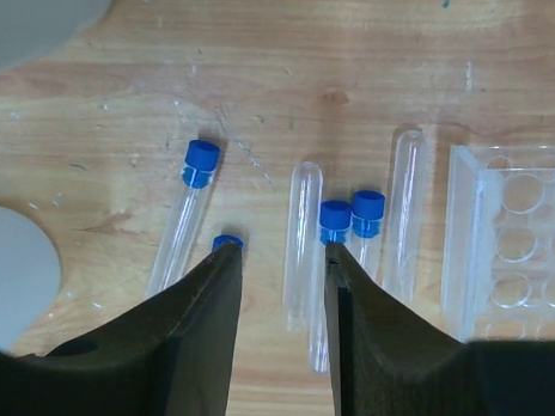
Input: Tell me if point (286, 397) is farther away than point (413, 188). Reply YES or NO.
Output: YES
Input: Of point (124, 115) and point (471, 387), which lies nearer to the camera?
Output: point (471, 387)
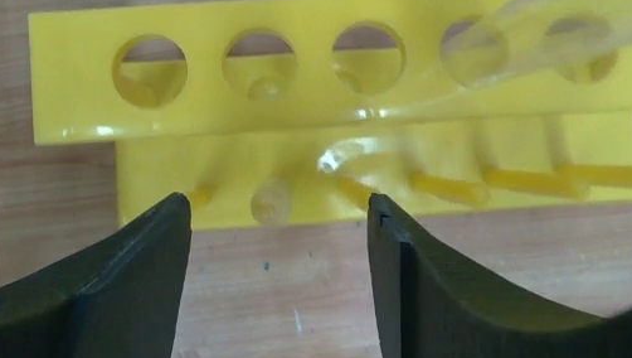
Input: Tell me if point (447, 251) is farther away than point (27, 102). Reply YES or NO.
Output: NO
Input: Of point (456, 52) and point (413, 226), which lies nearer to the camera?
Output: point (413, 226)
